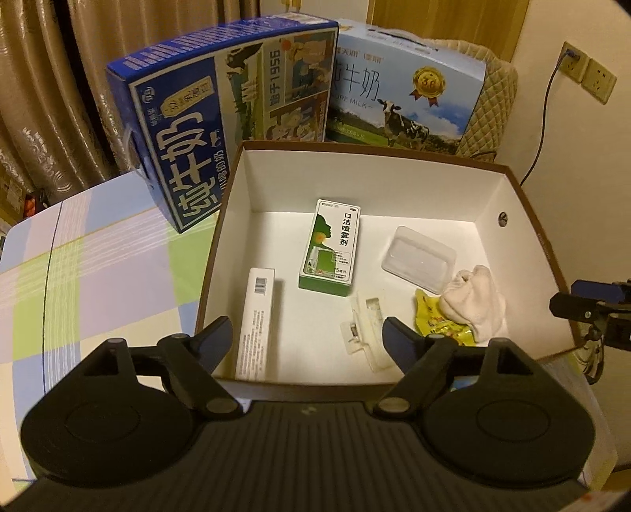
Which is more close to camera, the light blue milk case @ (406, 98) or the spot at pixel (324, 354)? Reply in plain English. The spot at pixel (324, 354) is the nearer one.
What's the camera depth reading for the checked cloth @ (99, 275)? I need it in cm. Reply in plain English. The depth is 32.4 centimeters.
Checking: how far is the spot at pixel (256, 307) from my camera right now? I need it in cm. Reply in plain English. I'd say 27.5 centimeters.
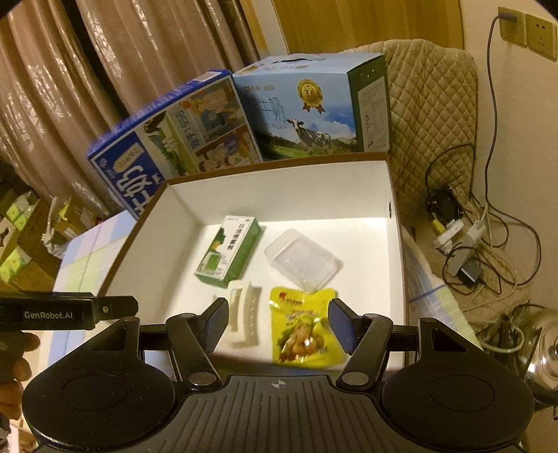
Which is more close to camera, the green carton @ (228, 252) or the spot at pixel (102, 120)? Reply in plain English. The green carton @ (228, 252) is the nearer one.
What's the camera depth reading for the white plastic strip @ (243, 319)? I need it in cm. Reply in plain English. The depth is 32.0 centimeters.
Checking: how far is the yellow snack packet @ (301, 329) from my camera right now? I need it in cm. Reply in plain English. I'd say 28.3 centimeters.
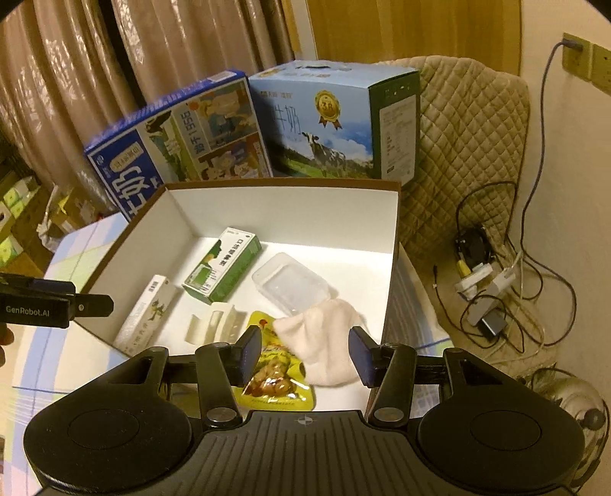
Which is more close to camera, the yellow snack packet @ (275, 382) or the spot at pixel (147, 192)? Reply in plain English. The yellow snack packet @ (275, 382) is the nearer one.
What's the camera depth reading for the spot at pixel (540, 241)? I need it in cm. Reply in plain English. The depth is 55.5 centimeters.
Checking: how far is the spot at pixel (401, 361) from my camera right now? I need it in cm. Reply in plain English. I'd say 8.2 centimeters.
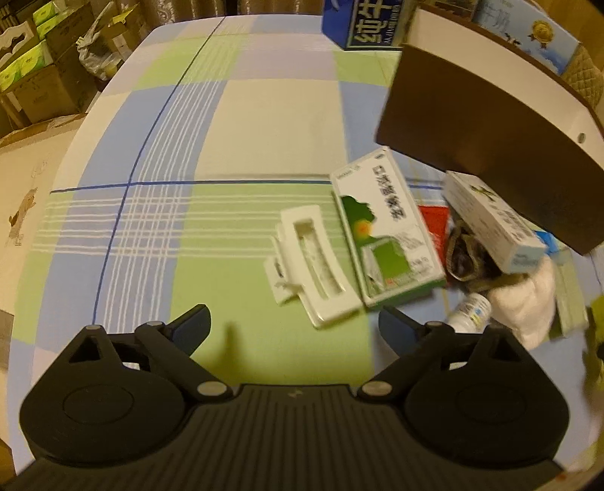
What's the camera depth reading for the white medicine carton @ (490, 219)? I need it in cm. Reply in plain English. The depth is 17.4 centimeters.
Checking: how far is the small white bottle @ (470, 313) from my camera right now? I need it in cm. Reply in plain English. I'd say 17.3 centimeters.
